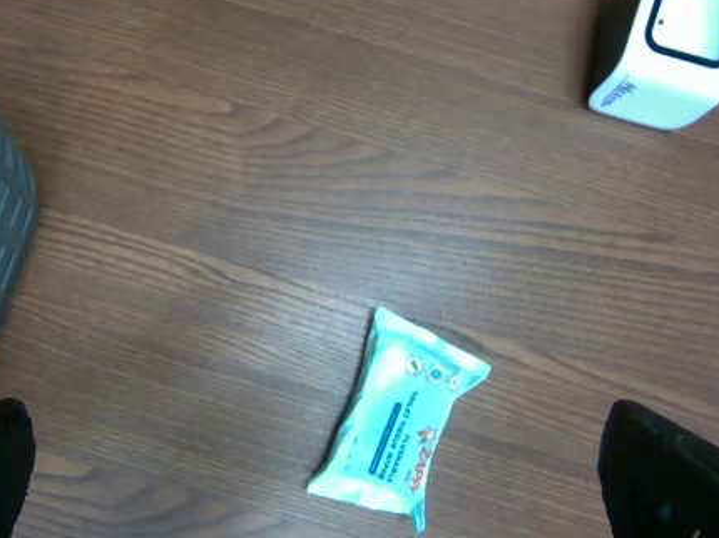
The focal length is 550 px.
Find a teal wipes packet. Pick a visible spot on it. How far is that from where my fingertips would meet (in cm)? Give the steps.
Where the fingertips would meet: at (303, 431), depth ≈ 9.5 cm
Teal wipes packet: at (418, 371), depth ≈ 37.3 cm
Ahead = object depth − fingertip depth = 37.3 − 9.5 = 27.8 cm
Right of the fingertips ≈ 7.6 cm
Down from the fingertips ≈ 5.7 cm
Distance = √(ahead² + right² + down²) = √(27.8² + 7.6² + 5.7²) = 29.4 cm
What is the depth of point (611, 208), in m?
0.441
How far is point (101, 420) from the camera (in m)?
0.373
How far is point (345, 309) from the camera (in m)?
0.404
